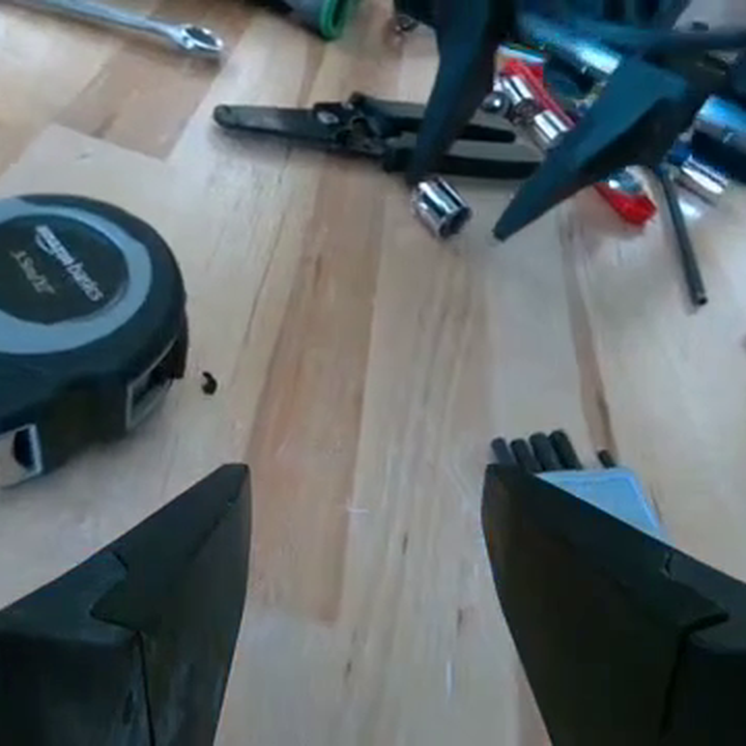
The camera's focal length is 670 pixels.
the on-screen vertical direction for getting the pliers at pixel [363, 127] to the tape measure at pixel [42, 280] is down
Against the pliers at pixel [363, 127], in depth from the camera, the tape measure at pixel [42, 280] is closer.
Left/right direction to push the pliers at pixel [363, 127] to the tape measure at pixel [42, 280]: left.
